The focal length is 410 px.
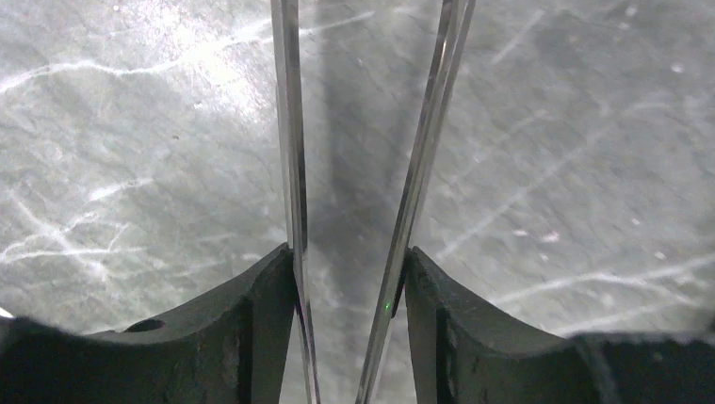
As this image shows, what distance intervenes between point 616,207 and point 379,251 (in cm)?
9.5

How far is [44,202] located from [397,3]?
0.151m

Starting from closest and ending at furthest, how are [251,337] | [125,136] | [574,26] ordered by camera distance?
1. [251,337]
2. [574,26]
3. [125,136]

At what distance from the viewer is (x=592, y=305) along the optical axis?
180mm

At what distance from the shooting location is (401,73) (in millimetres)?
133

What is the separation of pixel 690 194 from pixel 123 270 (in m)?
0.231

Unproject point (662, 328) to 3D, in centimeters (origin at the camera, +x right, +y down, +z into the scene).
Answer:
(14.4, 5.9, 18.6)

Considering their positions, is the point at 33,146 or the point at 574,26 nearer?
the point at 574,26

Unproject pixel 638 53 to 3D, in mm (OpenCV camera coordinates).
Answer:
(91, -48, 128)

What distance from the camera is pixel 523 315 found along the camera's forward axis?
0.600ft

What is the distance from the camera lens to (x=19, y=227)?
0.541 feet

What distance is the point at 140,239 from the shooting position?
166mm

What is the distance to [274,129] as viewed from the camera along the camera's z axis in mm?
143

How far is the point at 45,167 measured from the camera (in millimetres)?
151

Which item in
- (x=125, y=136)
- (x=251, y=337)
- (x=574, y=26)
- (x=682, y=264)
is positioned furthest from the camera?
(x=682, y=264)

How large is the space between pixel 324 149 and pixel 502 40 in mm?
69

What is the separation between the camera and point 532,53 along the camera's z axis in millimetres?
129

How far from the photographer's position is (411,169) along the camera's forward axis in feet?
0.490

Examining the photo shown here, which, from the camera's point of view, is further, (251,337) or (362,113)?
(362,113)

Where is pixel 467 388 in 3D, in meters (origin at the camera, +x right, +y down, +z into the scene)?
(0.016, 0.028, 0.060)

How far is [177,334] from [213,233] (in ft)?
0.326

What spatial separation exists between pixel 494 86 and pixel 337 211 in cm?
7.2
